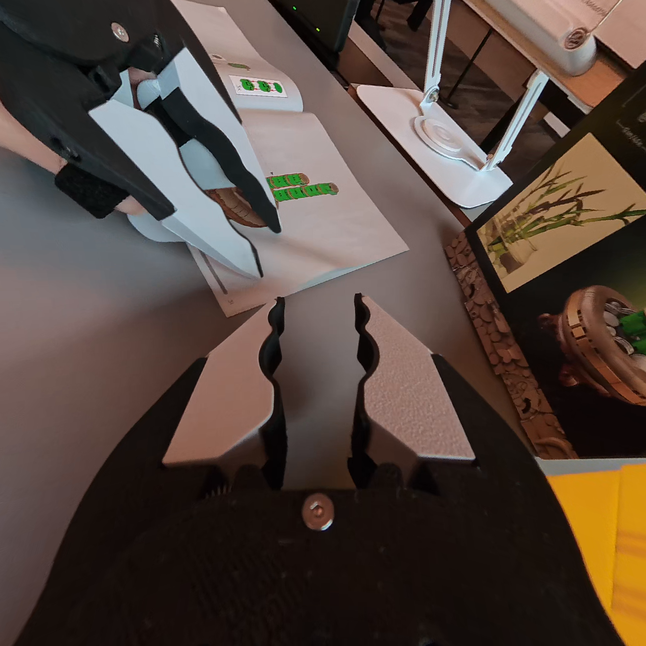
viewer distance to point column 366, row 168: 11.2 inches.
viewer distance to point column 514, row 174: 91.4 inches.
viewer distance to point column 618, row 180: 6.0 inches.
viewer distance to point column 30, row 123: 3.6 inches.
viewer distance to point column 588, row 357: 6.4 inches.
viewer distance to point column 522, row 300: 7.8 inches.
